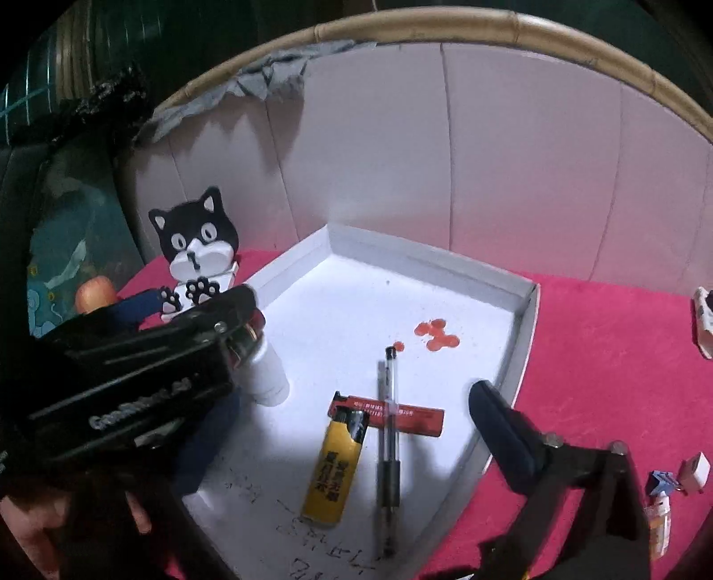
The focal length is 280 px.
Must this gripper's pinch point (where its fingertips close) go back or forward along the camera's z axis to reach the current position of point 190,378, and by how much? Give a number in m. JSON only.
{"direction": "back", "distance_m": 0.051}

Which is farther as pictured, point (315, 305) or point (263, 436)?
point (315, 305)

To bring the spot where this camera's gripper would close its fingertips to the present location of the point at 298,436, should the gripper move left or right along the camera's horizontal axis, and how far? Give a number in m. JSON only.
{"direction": "left", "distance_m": 0.041}

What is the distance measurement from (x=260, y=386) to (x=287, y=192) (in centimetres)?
23.8

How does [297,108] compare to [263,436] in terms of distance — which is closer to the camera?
[263,436]

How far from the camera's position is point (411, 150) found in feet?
0.789

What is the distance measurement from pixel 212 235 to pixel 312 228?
0.453 feet

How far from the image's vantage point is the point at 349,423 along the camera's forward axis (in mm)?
161

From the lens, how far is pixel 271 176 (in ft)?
1.000

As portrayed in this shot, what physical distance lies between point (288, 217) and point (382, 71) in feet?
0.703

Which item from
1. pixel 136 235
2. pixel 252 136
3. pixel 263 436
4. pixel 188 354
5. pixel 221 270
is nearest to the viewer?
pixel 188 354

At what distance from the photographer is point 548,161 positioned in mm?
194

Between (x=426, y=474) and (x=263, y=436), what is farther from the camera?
(x=263, y=436)

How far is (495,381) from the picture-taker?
18.8 centimetres

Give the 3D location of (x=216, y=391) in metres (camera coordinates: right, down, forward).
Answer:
(-0.048, 0.031, 0.084)

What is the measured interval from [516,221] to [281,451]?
1.009ft

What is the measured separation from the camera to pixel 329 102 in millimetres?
228

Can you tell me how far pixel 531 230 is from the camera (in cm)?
24.8

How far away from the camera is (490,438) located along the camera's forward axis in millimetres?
81

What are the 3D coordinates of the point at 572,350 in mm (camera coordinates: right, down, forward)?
(200, 45, 190)

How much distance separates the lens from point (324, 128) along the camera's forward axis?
0.818ft

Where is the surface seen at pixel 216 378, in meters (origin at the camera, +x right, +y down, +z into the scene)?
(-0.048, 0.027, 0.086)

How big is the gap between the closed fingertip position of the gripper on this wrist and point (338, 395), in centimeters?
6.9

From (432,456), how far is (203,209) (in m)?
0.361

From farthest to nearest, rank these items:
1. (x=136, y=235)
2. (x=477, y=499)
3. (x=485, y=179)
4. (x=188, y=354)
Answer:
(x=136, y=235) → (x=485, y=179) → (x=477, y=499) → (x=188, y=354)

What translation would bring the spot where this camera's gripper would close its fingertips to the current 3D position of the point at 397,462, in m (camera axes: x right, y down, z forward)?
(0.026, 0.063, 0.019)

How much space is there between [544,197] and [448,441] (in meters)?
0.250
